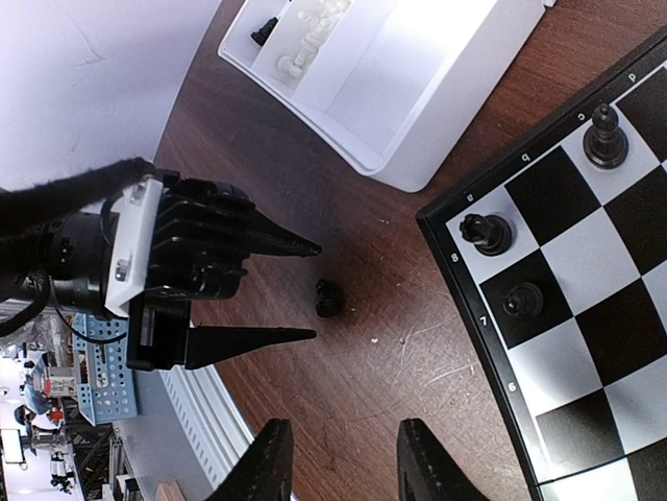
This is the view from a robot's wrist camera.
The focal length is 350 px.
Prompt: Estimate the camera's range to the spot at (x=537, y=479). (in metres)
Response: About 0.11 metres.

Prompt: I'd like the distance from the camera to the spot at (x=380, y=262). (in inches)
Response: About 8 inches.

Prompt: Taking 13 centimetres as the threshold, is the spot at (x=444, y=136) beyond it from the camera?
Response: Yes.

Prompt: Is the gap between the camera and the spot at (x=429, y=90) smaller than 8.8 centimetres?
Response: No.

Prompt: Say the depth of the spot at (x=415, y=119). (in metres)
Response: About 0.15 metres.

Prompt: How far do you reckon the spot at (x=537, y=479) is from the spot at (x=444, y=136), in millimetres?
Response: About 167 millimetres.

